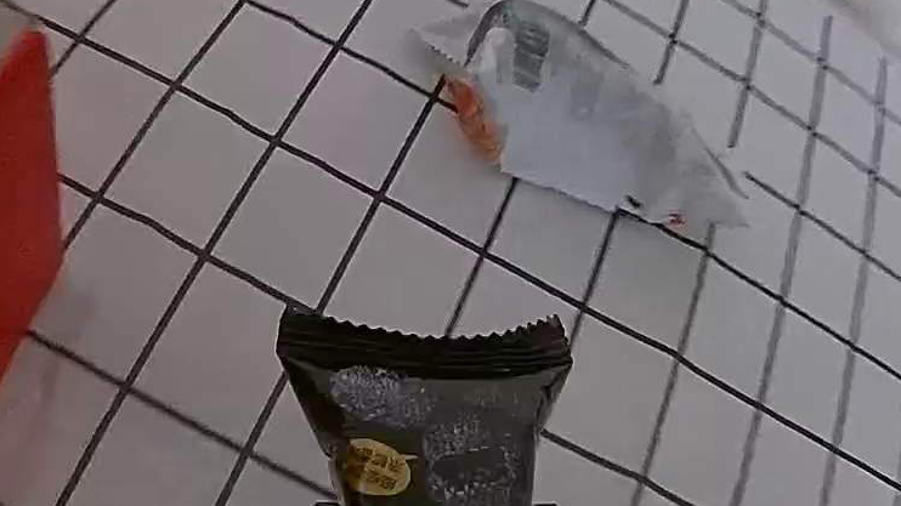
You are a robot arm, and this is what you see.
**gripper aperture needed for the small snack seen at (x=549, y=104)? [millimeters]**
Something like 51 millimeters.

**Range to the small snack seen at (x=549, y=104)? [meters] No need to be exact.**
Around 0.30 meters.

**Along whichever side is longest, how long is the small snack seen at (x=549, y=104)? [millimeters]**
Approximately 120 millimeters.

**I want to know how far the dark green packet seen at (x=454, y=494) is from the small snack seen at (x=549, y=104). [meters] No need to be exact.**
My estimate is 0.20 meters.

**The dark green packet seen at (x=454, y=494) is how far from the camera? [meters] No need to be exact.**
About 0.13 meters.

